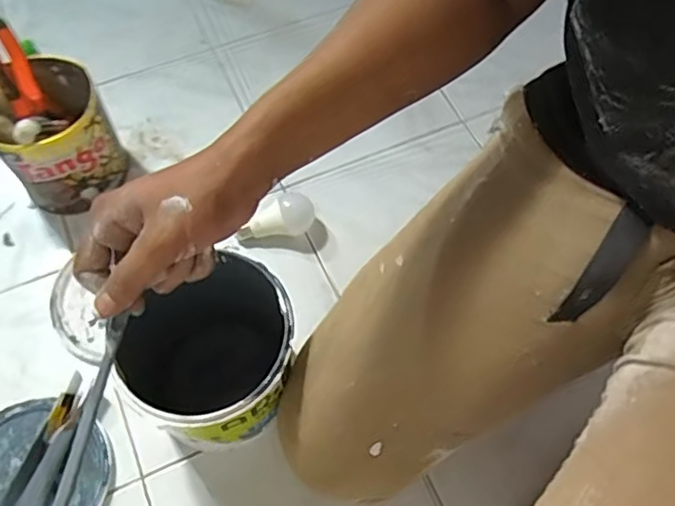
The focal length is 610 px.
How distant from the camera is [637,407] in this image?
34.9 centimetres

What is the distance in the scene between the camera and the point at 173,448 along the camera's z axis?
0.733 meters

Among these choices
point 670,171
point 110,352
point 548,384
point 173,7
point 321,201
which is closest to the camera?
point 670,171

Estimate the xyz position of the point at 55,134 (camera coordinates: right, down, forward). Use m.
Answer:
(-0.354, -0.149, 0.756)

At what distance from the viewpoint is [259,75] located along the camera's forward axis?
1.048 metres

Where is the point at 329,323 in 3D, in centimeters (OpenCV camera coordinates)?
(-0.8, 7.1, 61.2)

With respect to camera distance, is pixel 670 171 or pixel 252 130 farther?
pixel 252 130

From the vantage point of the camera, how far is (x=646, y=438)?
31.8 centimetres

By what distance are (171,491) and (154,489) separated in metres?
0.021

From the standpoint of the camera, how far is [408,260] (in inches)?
21.97

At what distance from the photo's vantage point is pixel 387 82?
45.1 centimetres

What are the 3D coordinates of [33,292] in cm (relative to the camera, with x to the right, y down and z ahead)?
(-41.6, 5.4, 82.5)

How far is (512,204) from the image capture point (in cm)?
51.5

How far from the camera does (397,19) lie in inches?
17.10

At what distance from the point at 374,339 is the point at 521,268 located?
14.9 centimetres

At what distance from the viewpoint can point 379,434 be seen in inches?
22.22

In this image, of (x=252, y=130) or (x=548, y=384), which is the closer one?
(x=252, y=130)

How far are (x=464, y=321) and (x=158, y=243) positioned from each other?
26.7 centimetres

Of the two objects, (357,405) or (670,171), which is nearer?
(670,171)

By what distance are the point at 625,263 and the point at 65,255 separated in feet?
2.382

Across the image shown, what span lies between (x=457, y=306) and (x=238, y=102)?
2.140ft

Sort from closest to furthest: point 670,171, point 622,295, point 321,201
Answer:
1. point 670,171
2. point 622,295
3. point 321,201

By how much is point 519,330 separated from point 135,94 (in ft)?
2.437
